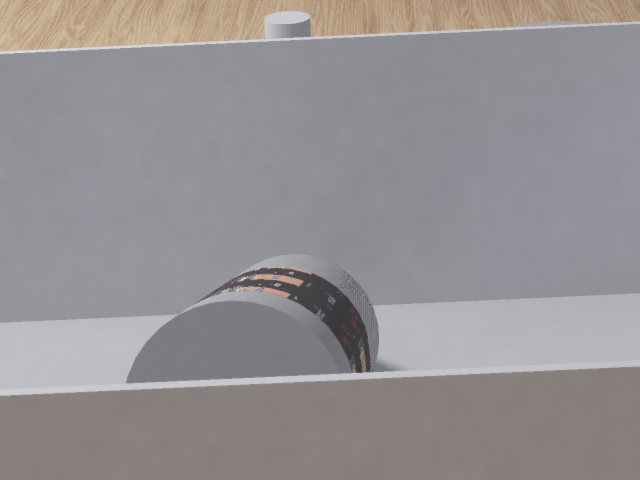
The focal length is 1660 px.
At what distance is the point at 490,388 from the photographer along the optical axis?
0.56 meters

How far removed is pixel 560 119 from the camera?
0.94 metres

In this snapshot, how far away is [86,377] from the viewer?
3.033 feet

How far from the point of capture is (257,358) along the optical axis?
24.94 inches

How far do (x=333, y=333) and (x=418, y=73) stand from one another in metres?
0.30

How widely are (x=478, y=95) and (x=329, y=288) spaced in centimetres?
21.9

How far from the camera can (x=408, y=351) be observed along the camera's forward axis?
936mm

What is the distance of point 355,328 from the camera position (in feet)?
2.44

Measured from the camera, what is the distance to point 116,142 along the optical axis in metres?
0.95

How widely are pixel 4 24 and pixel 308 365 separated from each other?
1038 mm

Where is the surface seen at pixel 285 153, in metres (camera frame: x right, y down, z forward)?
(-0.020, -0.050, 0.951)

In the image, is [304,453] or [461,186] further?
[461,186]

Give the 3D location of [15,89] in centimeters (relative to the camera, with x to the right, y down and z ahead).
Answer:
(-17.2, -8.5, 93.3)

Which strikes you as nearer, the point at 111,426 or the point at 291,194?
the point at 111,426

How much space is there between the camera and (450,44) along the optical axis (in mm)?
926

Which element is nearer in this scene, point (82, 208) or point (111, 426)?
point (111, 426)

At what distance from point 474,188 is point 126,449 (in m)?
0.43

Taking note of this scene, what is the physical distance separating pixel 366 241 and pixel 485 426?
16.14 inches

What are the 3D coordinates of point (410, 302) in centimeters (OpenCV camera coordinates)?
(5.4, 3.7, 99.1)

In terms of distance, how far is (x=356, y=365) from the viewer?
695mm

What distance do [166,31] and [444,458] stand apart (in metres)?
1.03
